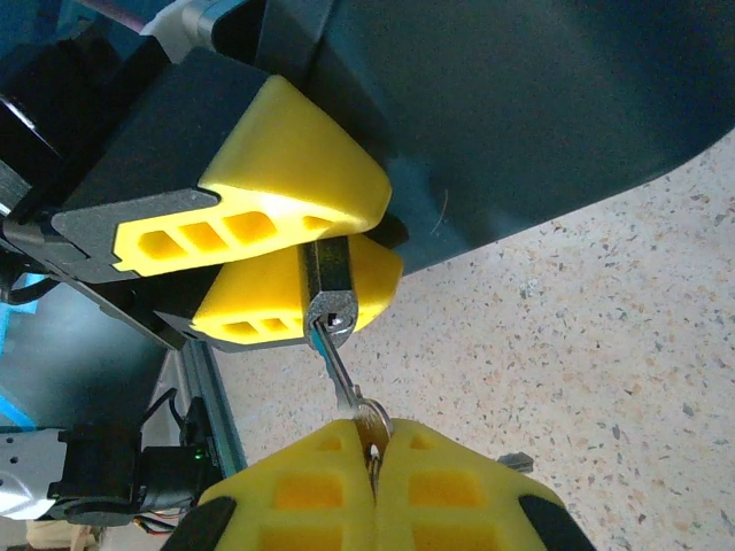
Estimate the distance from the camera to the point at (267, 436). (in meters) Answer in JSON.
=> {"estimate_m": 0.405}
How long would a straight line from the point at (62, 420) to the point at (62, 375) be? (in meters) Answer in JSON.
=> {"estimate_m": 0.090}
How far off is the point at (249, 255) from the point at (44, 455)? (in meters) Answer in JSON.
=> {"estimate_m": 0.416}
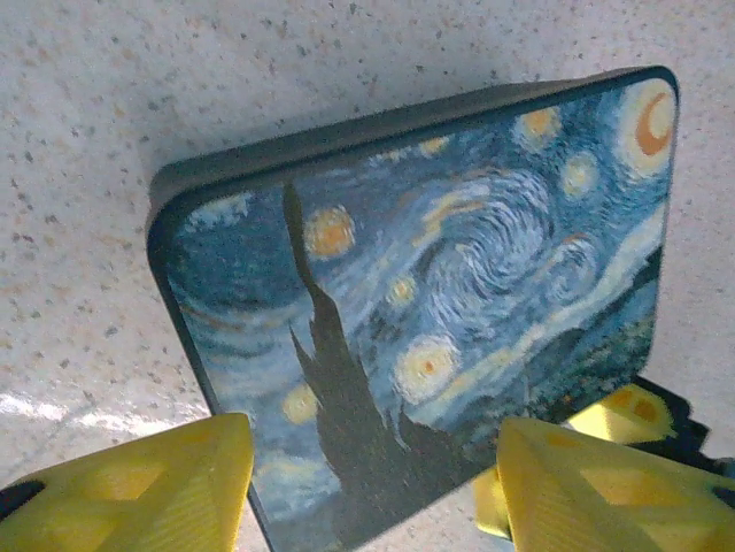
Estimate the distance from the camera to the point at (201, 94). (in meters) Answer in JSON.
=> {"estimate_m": 0.154}
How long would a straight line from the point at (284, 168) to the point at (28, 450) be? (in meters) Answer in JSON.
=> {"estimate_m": 0.153}
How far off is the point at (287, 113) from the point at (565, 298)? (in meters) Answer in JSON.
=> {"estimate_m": 0.122}
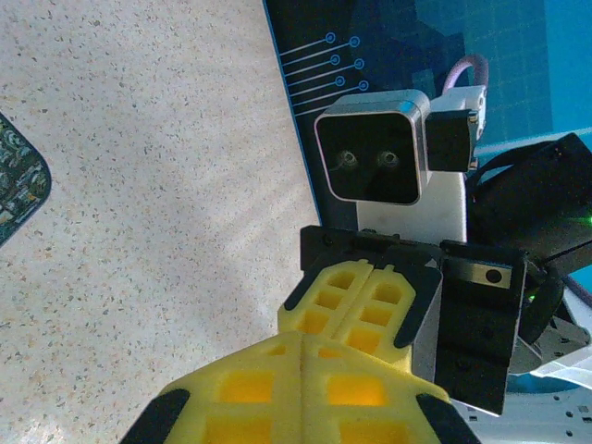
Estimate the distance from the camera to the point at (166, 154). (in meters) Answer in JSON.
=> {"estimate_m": 0.313}
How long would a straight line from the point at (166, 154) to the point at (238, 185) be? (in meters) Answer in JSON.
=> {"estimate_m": 0.121}
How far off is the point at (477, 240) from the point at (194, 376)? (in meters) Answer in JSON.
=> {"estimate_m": 0.191}
